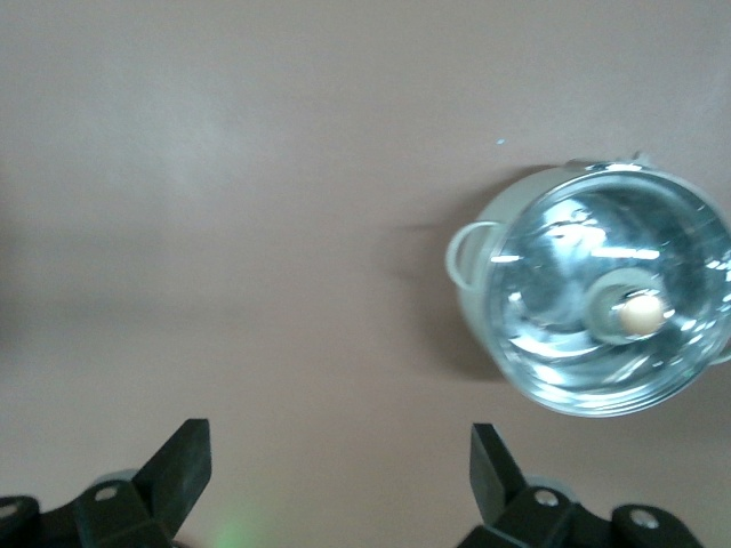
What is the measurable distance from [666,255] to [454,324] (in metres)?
0.243

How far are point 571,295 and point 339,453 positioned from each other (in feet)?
1.202

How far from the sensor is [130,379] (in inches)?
23.36

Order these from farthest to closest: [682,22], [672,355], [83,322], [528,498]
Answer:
[83,322]
[682,22]
[672,355]
[528,498]

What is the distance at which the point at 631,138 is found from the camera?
20.12 inches

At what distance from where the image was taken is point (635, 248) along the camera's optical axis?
0.484 metres

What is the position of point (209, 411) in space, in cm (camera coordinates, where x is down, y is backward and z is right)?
(18.1, -60.0, -21.7)

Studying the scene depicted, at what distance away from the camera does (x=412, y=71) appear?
0.502 metres

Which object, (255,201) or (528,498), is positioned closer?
(528,498)

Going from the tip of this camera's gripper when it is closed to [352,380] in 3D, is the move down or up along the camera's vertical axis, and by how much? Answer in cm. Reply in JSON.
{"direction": "down", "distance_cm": 7.2}

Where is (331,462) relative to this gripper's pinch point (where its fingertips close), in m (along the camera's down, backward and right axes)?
(0.193, -0.447, -0.041)

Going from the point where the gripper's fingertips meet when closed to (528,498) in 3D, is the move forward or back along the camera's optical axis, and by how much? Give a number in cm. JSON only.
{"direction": "back", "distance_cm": 5.9}

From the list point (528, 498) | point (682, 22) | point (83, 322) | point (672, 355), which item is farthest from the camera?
point (83, 322)

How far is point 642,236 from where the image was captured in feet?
1.569

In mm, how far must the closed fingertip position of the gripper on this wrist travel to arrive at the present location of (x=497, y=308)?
289

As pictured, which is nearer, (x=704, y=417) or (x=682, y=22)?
(x=682, y=22)

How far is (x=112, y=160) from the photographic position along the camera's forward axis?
1.747 feet

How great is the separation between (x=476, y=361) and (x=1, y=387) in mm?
645

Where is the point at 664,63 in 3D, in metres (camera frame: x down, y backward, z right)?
(-0.243, -0.494, 0.332)

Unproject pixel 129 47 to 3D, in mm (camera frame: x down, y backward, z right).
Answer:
(-267, -505, -276)

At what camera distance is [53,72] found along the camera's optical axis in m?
0.513

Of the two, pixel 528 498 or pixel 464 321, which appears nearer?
pixel 528 498

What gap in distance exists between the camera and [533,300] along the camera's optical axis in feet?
1.682

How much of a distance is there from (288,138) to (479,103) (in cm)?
22.6

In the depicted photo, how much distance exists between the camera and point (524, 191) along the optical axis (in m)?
0.439

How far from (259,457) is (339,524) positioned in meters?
0.153

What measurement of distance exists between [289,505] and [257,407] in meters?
0.157
